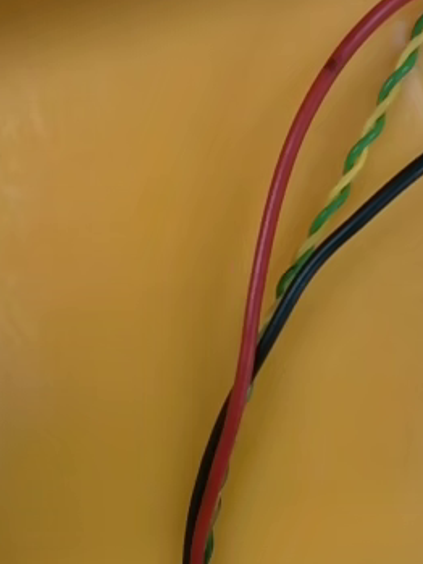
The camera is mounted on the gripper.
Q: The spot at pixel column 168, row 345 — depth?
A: approximately 86 mm
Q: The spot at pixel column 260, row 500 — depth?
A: approximately 88 mm
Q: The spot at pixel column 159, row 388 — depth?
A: approximately 86 mm
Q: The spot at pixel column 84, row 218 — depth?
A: approximately 84 mm
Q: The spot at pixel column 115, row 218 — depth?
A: approximately 84 mm
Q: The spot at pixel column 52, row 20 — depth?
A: approximately 81 mm
